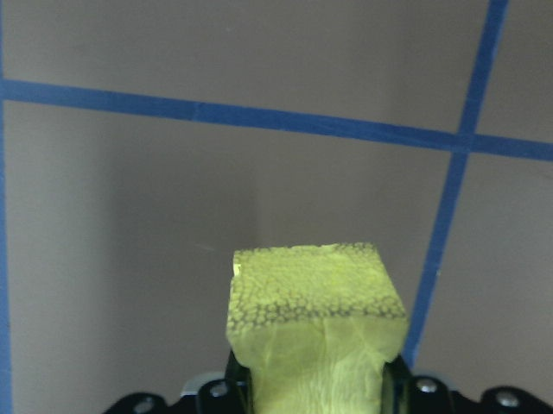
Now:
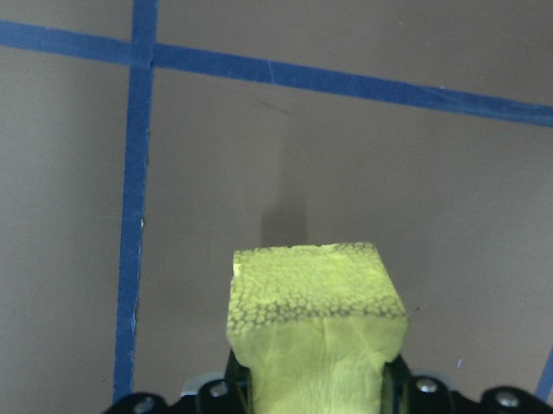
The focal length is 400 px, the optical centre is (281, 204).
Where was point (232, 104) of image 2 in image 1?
[520, 177]
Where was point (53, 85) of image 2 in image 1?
[383, 167]
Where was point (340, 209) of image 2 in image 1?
out of view
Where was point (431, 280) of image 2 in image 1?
out of view
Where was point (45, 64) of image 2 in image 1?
[380, 150]
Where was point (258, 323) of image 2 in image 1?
moved
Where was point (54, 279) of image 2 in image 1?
hidden
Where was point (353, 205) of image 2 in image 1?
out of view
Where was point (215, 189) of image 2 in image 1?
[496, 245]
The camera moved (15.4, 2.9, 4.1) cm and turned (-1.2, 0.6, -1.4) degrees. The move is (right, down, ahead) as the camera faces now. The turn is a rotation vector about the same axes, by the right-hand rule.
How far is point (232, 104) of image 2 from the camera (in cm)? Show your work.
In image 1: (520, 177)
Lens distortion: small
Corrected for the turn = (520, 177) rotated by (1.2, -0.6, 1.4) degrees = (515, 175)
Parallax in x = 515 - 232 = 283 px
Pixels from centre = 515 - 281 = 234 px
Depth = (focal length · move right - pixels from centre · move ahead) / parallax = (400 · 15.4 - 234 · 4.1) / 283 = (6160 - 959.4) / 283 = 5200.6 / 283 = 18.4 cm
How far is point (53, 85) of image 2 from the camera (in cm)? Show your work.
In image 1: (383, 167)
Lens distortion: small
Corrected for the turn = (383, 167) rotated by (1.2, -0.6, 1.4) degrees = (380, 161)
Parallax in x = 380 - 53 = 327 px
Pixels from centre = 380 - 281 = 99 px
Depth = (focal length · move right - pixels from centre · move ahead) / parallax = (400 · 15.4 - 99 · 4.1) / 327 = (6160 - 405.9) / 327 = 5754.1 / 327 = 17.6 cm
